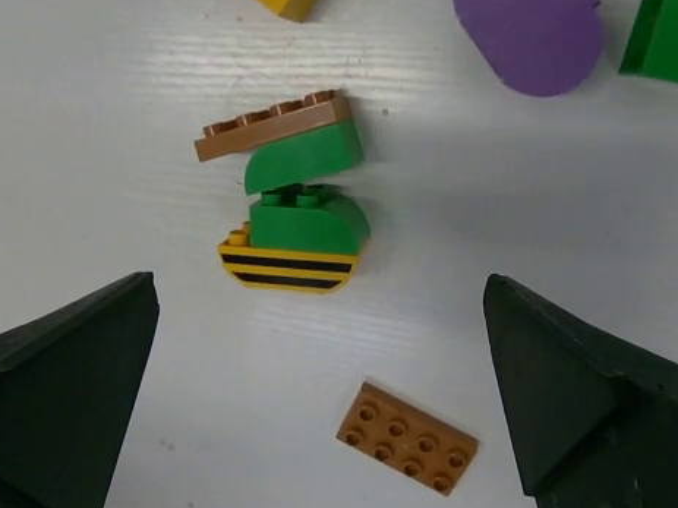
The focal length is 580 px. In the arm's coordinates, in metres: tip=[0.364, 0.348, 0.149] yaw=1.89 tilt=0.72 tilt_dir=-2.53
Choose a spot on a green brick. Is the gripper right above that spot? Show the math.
Green brick: pixel (330, 150)
Spot straight below the gripper: (395, 208)
Gap right in the image ≈ -0.021 m
Gap up in the image ≈ 0.028 m
Image right, in the arm's axes = (cos(yaw), sin(yaw)) = (cos(1.89), sin(1.89)) = (-0.314, 0.949)
Image up, in the arm's axes = (-sin(yaw), cos(yaw)) = (-0.949, -0.314)
Move = gap right × image right + gap up × image up = -0.021 × (-0.314, 0.949) + 0.028 × (-0.949, -0.314) = (-0.020, -0.029) m
Target = tip + move = (0.364, 0.348) + (-0.020, -0.029) = (0.344, 0.319) m
Distance to move = √((-0.020)² + (-0.029)²) = 0.035 m
Lined up (within 0.02 m)? 0.035 ≥ 0.02, so no
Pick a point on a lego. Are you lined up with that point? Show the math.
Lego: pixel (391, 431)
Spot straight below the gripper: (395, 208)
Gap right in the image ≈ 0.001 m
Gap up in the image ≈ -0.112 m
Image right, in the arm's axes = (cos(yaw), sin(yaw)) = (cos(1.89), sin(1.89)) = (-0.314, 0.949)
Image up, in the arm's axes = (-sin(yaw), cos(yaw)) = (-0.949, -0.314)
Move = gap right × image right + gap up × image up = 0.001 × (-0.314, 0.949) + (-0.112) × (-0.949, -0.314) = (0.106, 0.036) m
Target = tip + move = (0.364, 0.348) + (0.106, 0.036) = (0.470, 0.384) m
Distance to move = √(0.106² + 0.036²) = 0.112 m
Lined up (within 0.02 m)? 0.112 ≥ 0.02, so no
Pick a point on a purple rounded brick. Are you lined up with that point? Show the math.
Purple rounded brick: pixel (524, 13)
Spot straight below the gripper: (395, 208)
Gap right in the image ≈ 0.051 m
Gap up in the image ≈ 0.079 m
Image right, in the arm's axes = (cos(yaw), sin(yaw)) = (cos(1.89), sin(1.89)) = (-0.314, 0.949)
Image up, in the arm's axes = (-sin(yaw), cos(yaw)) = (-0.949, -0.314)
Move = gap right × image right + gap up × image up = 0.051 × (-0.314, 0.949) + 0.079 × (-0.949, -0.314) = (-0.091, 0.024) m
Target = tip + move = (0.364, 0.348) + (-0.091, 0.024) = (0.273, 0.372) m
Distance to move = √((-0.091)² + 0.024²) = 0.094 m
Lined up (within 0.02 m)? 0.094 ≥ 0.02, so no
